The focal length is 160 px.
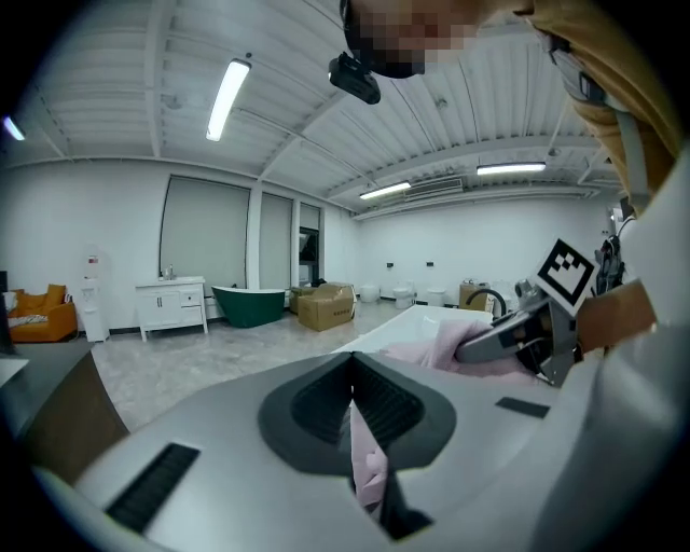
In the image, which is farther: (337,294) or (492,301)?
(337,294)

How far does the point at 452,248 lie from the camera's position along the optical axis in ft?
11.47

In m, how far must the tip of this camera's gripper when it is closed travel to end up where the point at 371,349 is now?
0.87

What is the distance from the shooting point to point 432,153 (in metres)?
2.18

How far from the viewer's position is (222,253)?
2.54 m

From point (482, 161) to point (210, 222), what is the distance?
16.389ft

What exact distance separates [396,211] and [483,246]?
243.8 centimetres

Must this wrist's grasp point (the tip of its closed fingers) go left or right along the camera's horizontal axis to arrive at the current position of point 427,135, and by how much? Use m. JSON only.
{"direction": "right", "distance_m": 1.129}

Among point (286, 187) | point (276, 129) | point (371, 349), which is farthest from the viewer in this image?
point (286, 187)

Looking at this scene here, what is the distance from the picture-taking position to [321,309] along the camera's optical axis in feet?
7.73

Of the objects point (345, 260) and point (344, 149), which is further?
point (345, 260)

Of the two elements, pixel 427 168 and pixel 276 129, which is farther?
pixel 427 168

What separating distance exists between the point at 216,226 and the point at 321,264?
8.429 ft

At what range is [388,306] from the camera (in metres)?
3.89

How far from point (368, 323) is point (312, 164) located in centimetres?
309.6

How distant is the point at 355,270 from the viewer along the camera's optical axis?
16.870 ft

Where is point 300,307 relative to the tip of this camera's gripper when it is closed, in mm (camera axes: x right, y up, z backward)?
(-816, -507, -2519)

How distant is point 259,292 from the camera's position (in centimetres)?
245.2

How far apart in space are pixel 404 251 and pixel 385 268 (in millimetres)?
757

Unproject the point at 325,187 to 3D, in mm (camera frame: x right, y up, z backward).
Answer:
(-566, 2091, -3609)

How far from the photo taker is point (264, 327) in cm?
240.9

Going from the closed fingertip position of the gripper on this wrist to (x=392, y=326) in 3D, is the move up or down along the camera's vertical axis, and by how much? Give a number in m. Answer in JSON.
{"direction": "down", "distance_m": 0.326}

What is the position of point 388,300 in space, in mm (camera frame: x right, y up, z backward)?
(1167, -761, -4658)

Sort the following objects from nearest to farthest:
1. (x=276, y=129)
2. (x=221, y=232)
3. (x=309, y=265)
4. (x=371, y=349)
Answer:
(x=371, y=349) → (x=276, y=129) → (x=221, y=232) → (x=309, y=265)

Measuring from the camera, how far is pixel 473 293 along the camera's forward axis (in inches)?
28.26

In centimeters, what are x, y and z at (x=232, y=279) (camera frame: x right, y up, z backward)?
(-219.6, -10.4, -270.0)

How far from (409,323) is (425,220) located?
3424mm
